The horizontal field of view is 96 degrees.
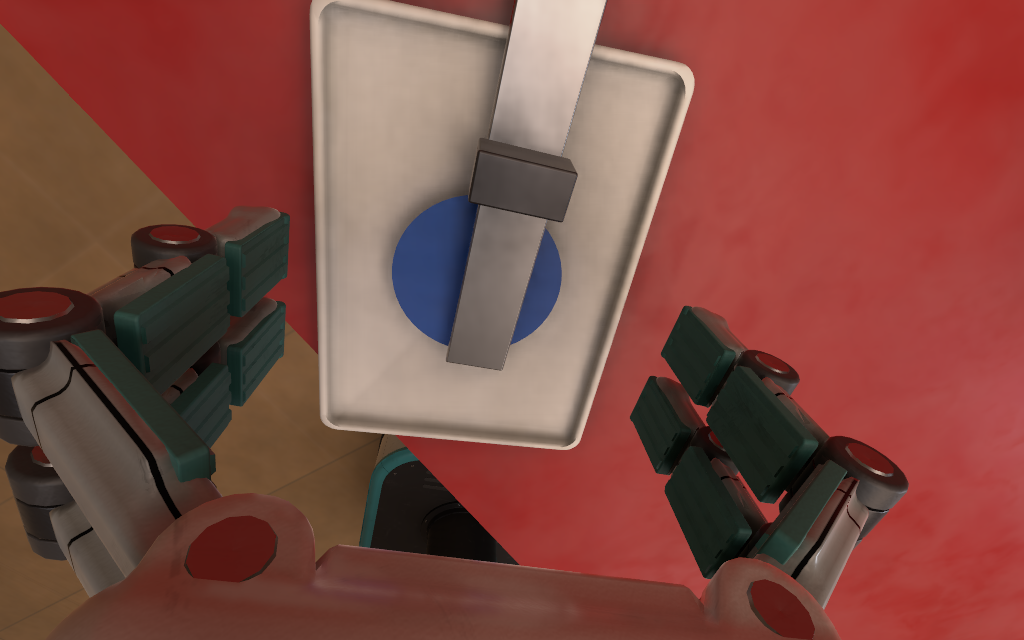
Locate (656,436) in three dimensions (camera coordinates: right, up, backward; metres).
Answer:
(0.046, -0.037, -0.148)

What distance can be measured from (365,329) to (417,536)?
1.06 meters

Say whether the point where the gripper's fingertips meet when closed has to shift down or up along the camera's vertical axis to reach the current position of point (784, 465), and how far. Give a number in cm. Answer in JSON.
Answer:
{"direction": "down", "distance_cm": 2.8}

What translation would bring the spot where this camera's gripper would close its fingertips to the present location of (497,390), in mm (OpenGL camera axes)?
(2, -32, -81)

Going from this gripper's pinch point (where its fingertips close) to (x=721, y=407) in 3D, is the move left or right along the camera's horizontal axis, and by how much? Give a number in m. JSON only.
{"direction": "right", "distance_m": 0.064}

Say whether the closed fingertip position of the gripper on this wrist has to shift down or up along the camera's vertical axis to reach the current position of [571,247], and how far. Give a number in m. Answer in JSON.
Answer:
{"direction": "up", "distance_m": 0.034}

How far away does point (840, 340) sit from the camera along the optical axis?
0.23m

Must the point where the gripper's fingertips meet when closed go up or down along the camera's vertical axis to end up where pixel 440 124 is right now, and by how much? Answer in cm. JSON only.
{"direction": "up", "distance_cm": 7.5}

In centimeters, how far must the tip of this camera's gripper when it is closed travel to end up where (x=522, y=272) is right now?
4.0

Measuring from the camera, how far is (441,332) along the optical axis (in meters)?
0.20

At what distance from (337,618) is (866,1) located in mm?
231

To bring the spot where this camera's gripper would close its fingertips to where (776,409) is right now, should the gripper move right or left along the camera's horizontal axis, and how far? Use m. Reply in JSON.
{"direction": "right", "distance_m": 0.068}

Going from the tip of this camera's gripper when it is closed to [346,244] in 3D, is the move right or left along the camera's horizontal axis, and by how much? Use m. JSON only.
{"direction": "left", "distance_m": 0.059}

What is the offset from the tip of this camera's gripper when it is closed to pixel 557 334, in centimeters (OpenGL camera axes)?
(3.0, -0.4, -6.7)

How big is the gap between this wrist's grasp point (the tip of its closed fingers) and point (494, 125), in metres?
0.07

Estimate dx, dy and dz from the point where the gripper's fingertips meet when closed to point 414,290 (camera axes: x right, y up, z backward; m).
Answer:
(-0.031, 0.015, -0.044)

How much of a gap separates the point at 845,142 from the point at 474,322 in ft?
0.54

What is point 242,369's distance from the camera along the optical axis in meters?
0.12

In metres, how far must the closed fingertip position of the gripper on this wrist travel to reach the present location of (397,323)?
0.07

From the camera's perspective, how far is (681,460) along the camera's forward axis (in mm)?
134
